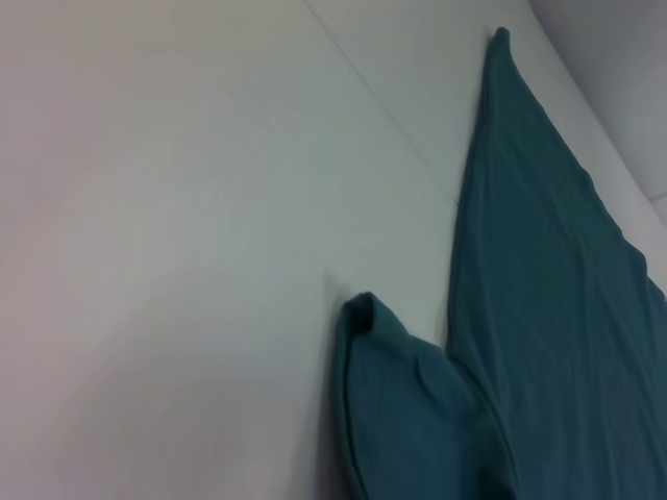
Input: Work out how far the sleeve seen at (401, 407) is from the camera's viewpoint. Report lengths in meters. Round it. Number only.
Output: 0.24
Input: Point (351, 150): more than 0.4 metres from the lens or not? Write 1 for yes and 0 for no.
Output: 0
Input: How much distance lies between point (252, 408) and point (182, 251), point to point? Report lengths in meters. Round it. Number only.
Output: 0.05
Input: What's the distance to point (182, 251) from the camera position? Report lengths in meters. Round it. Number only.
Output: 0.19
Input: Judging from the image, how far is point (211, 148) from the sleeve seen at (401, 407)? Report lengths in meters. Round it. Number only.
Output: 0.12
